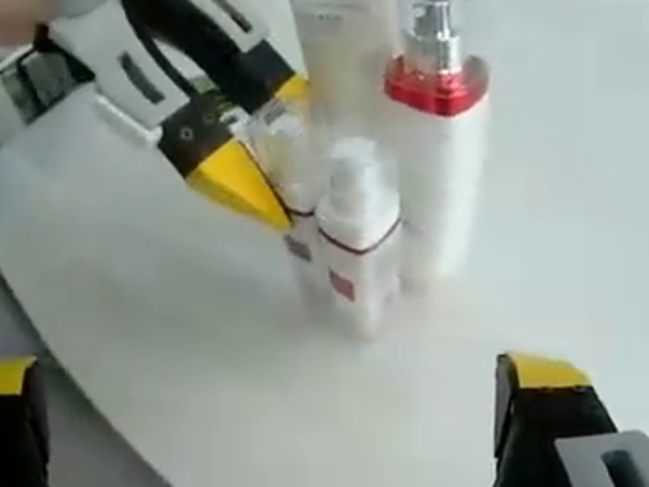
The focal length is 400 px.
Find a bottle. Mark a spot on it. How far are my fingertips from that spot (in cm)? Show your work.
Where the fingertips would meet: at (302, 351), depth ≈ 12.8 cm
Bottle: at (360, 206), depth ≈ 14.0 cm
Forward = object depth − fingertip depth = 14.0 − 12.8 = 1.2 cm
Right of the fingertips ≈ 2.2 cm
Down from the fingertips ≈ -5.0 cm
Distance = √(forward² + right² + down²) = √(1.2² + 2.2² + (-5.0)²) = 5.6 cm
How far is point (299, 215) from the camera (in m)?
0.17
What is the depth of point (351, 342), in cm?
20.2
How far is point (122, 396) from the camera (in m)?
0.20
